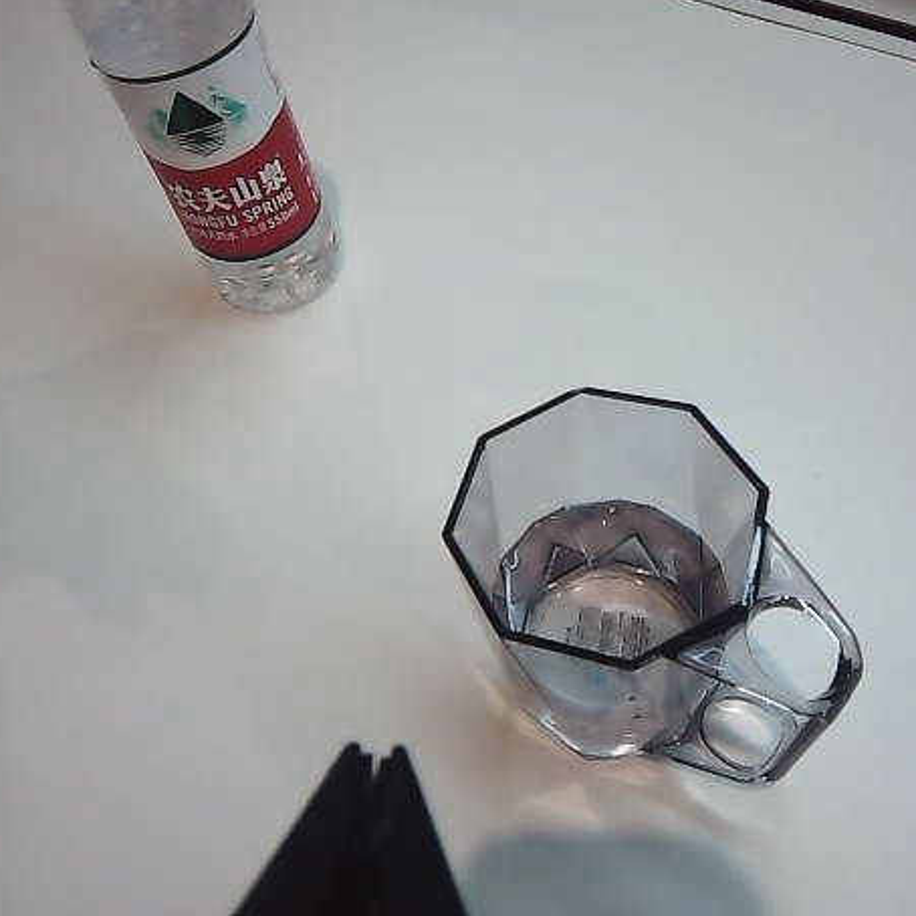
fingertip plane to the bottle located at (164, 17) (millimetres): 279
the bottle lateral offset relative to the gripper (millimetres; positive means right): -100
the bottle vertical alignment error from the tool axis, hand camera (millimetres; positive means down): -37
